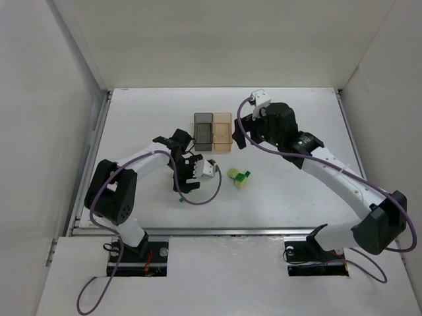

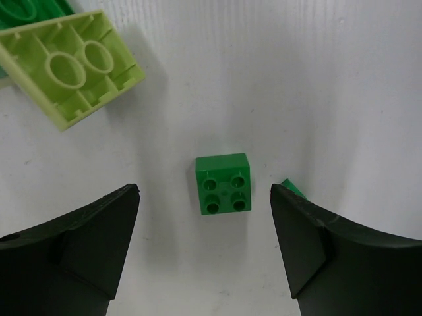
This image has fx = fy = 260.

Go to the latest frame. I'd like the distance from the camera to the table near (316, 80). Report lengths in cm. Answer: 14.6
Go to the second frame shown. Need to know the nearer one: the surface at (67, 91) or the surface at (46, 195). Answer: surface at (67, 91)
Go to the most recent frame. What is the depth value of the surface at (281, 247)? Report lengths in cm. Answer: 12.6
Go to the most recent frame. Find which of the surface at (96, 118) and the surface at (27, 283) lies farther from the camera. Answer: surface at (96, 118)
